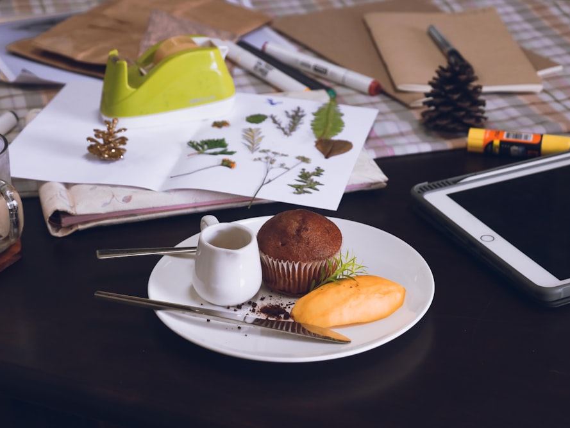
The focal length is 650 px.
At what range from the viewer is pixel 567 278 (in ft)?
2.12

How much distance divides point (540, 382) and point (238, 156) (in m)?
0.49

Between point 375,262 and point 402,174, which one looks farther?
point 402,174

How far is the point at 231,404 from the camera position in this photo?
0.53 m

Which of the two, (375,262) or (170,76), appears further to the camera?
(170,76)

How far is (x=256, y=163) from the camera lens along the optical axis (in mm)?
875

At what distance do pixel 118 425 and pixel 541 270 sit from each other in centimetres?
43

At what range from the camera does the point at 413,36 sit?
129 centimetres

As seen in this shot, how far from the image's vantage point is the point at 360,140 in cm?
94

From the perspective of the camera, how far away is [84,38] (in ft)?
4.08

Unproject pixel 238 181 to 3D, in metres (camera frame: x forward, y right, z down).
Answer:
(0.83, -0.06, -0.04)

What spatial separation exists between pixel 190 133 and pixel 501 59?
609mm

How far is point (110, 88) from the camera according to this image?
975 millimetres

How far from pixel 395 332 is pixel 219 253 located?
0.17m

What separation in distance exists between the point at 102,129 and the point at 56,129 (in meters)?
0.07

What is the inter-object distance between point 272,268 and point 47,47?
803mm

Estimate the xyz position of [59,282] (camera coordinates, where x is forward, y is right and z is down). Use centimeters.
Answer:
(69, -24, 7)

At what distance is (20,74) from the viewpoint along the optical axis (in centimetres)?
115

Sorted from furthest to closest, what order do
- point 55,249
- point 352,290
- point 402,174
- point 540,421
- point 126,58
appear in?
point 126,58
point 402,174
point 55,249
point 352,290
point 540,421

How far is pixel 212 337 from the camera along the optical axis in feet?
1.89

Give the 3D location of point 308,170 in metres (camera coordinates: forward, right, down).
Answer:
(0.86, 0.03, -0.06)

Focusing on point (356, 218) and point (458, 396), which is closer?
point (458, 396)

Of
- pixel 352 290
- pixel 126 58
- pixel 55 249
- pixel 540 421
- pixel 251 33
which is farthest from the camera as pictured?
pixel 251 33
